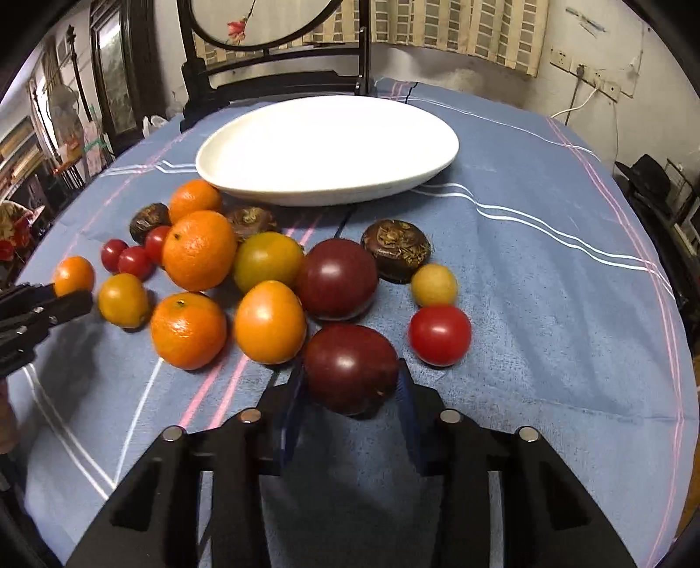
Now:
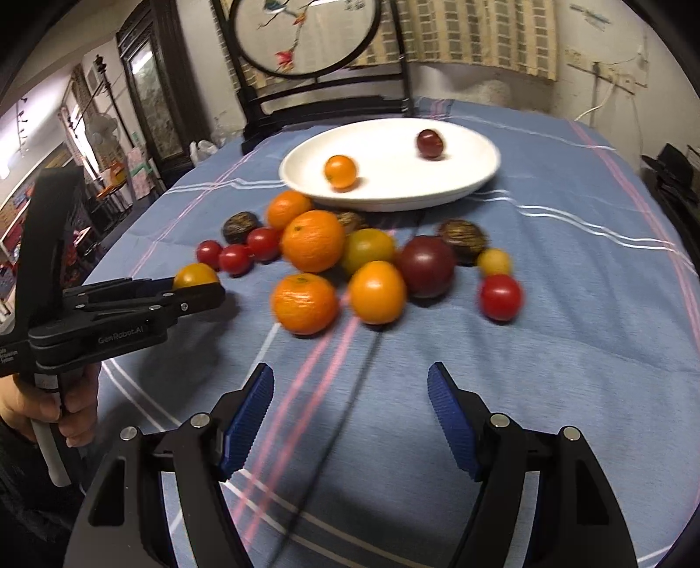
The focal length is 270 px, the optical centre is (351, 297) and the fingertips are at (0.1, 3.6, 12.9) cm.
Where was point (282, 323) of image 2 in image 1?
[162, 355]
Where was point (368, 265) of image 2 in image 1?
[259, 287]
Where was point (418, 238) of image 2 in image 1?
[334, 245]
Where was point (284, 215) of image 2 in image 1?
[183, 211]
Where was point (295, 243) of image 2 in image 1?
[172, 256]
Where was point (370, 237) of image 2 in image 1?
[268, 245]
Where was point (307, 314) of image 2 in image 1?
[185, 348]
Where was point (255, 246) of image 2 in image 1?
[153, 249]
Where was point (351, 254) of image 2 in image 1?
[242, 269]
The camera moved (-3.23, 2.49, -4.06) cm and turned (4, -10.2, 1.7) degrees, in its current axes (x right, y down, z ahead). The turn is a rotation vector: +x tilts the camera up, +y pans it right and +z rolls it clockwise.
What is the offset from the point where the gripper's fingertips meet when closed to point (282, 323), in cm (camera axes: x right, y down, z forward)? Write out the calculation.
In image 1: (162, 355)
Lens distortion: too large to triangulate
Estimated depth ~ 16.8 cm
Right of the camera = (x - centre x) * depth / focal length = (282 - 351) * 16.8 / 270 = -4.3 cm
Down from the camera = (y - centre y) * depth / focal length = (323 - 297) * 16.8 / 270 = 1.6 cm
Offset = (right, down, depth) - fingertips = (-4.3, 1.6, 16.8) - (0.1, 3.6, 12.9) = (-4.4, -2.0, 3.9) cm
Would closing now pinch that exact spot? no
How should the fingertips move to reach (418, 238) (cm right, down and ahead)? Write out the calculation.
In image 1: (334, 245)
Lens distortion: too large to triangulate
Estimated depth ~ 16.9 cm
Right of the camera ~ 4.4 cm
Down from the camera ~ -3.9 cm
Offset = (right, down, depth) - fingertips = (4.4, -3.9, 16.9) - (0.1, 3.6, 12.9) = (4.3, -7.5, 4.0) cm
Would closing now pinch that exact spot? no
